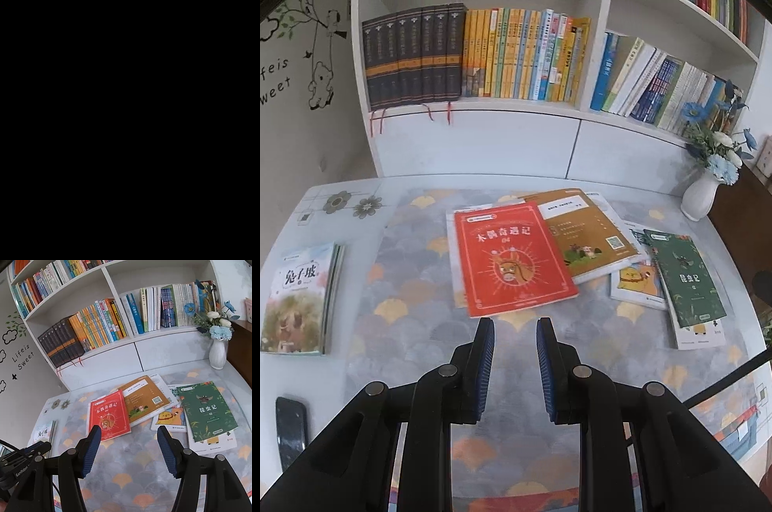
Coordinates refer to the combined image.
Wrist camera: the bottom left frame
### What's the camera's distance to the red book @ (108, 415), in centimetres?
about 45.1 centimetres

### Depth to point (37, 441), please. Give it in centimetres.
about 46.5 centimetres

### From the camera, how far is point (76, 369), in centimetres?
about 62.6 centimetres

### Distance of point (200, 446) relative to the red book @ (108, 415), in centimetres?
about 34.1 centimetres

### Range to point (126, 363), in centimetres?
about 60.1 centimetres

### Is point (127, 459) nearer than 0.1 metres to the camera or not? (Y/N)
N

